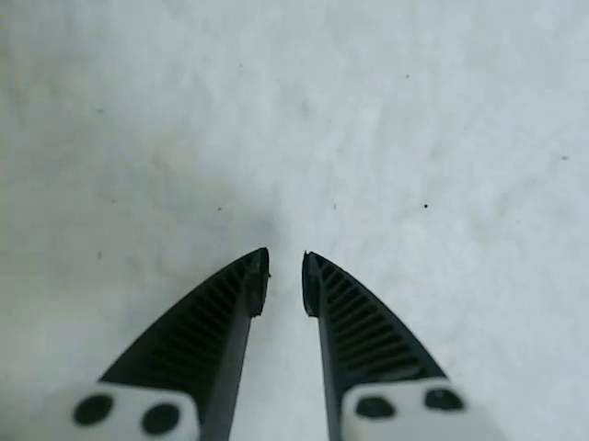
Determine whether point (506,201) is located at a distance greater than 40 cm from the camera. Answer yes or no. -> no
farther from camera: point (437,269) than point (20,46)? Answer yes or no. -> yes
Estimate how far from the lens point (263,355) is. (Unit: centimeters) -> 18.3 cm from the camera.
